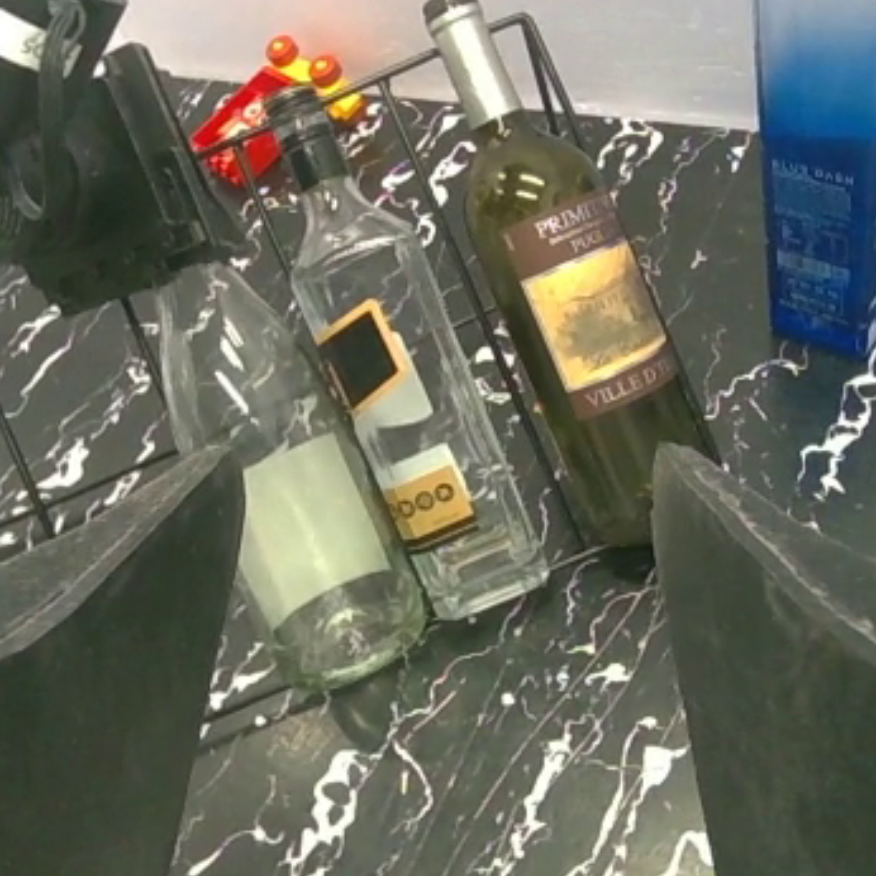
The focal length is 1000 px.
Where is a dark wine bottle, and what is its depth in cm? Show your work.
Pixel: (596, 355)
Opposite edges: (492, 288), (624, 236)
Apparent size = √((624 - 492)² + (288 - 236)²) = 142 px
Real size ≈ 7.0 cm
Depth = focal length × real size / apparent size = 1000 × 7.0 / 142 = 49.3 cm
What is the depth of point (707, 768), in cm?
12.0
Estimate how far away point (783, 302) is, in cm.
57.7
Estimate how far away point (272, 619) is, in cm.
51.3
